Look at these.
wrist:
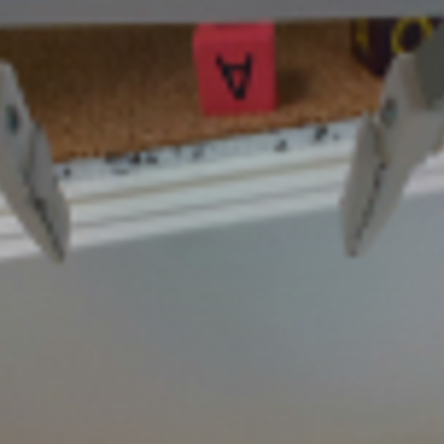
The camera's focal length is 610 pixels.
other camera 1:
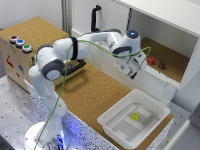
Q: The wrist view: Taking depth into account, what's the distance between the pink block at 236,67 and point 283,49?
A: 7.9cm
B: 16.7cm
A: A
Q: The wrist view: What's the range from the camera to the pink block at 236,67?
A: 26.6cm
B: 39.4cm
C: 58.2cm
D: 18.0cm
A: A
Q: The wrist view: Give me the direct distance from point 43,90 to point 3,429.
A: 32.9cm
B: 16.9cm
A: B
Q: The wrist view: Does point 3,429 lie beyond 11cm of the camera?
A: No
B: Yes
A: B
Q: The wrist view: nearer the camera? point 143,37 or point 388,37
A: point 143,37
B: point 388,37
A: B
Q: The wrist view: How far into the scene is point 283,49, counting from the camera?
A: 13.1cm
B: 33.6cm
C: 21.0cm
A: B
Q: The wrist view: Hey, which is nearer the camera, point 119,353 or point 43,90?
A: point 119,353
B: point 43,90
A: A
